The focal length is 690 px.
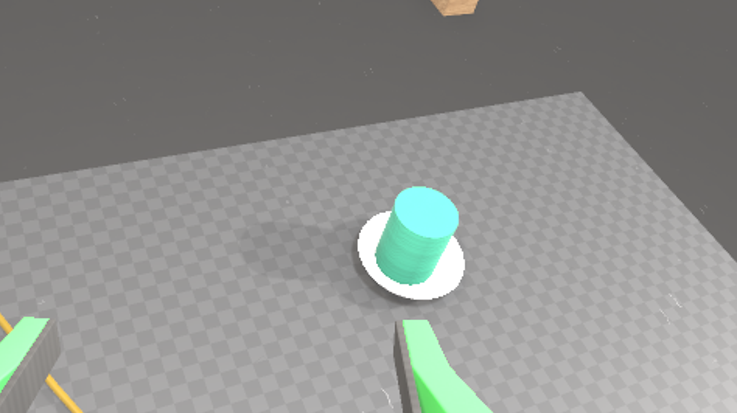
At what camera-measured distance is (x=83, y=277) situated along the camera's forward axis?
0.449m

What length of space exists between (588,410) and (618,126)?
5.259ft

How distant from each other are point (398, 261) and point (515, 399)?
119mm

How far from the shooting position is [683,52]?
7.536 feet

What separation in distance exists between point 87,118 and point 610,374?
1317mm

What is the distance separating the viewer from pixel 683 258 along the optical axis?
23.44 inches

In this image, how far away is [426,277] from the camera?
1.650 ft

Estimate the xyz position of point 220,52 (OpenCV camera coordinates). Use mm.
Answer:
(-384, -400, 1758)

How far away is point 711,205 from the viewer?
1.809m

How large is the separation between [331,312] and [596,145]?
1.103ft

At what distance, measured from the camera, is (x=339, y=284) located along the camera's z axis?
0.494 meters

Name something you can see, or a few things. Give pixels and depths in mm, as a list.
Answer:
- cylinder [415,235]: 462 mm

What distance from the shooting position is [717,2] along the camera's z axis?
2.597 metres

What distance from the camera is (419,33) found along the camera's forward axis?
2.021 meters

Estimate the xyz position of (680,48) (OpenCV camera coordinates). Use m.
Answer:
(1.017, -0.517, 2.306)
